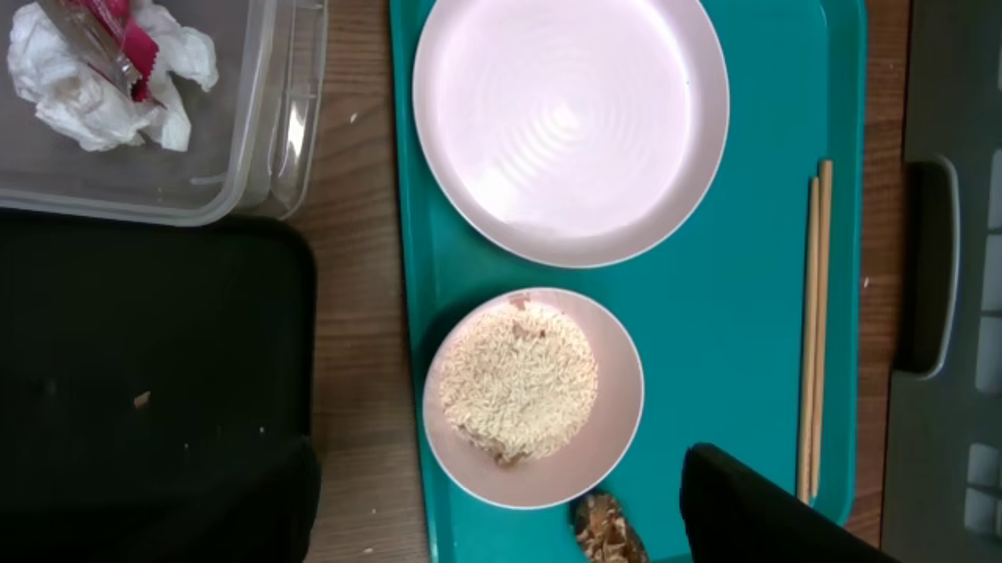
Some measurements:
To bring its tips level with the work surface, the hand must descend 8.2 inches.
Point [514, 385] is 0.7 inches above the work surface.
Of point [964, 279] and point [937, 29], point [964, 279] is higher.
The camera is 11.7 inches above the work surface.
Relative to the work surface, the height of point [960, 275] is 1.5 inches.
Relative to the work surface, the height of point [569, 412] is 0.7 inches.
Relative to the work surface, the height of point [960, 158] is 1.4 inches.
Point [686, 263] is 0.0 inches above the work surface.
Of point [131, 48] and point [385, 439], point [131, 48] is higher.
